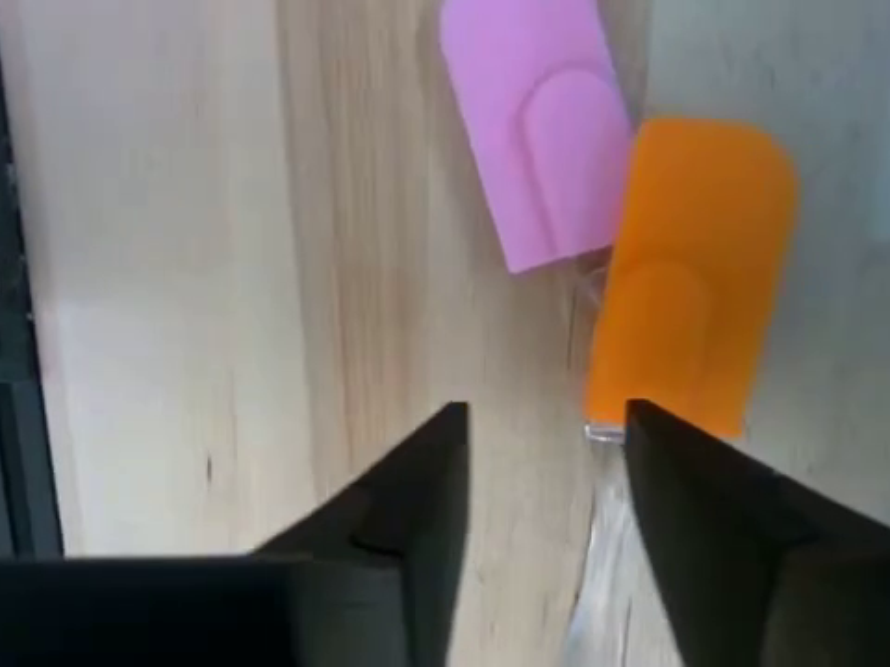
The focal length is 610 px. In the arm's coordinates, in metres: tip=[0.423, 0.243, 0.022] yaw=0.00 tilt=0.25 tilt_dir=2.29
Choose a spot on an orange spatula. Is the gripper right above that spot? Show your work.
Orange spatula: at (712, 182)
Spot straight below the gripper: (569, 398)
Offset right in the image: about 0.026 m
Offset up in the image: about 0.045 m
Image right, in the arm's axes = (cos(yaw), sin(yaw)) = (cos(0.00), sin(0.00)) = (1.000, 0.000)
Image up, in the arm's axes = (-sin(yaw), cos(yaw)) = (0.000, 1.000)
Move = offset right * image right + offset up * image up = 0.026 * (1.000, 0.000) + 0.045 * (0.000, 1.000) = (0.026, 0.045) m
New position = tip + move = (0.423, 0.243) + (0.026, 0.045) = (0.449, 0.288) m
Distance to move = sqrt(0.026^2 + 0.045^2) = 0.052 m
Lined up (within 0.02 m)? 0.052 >= 0.02, so no
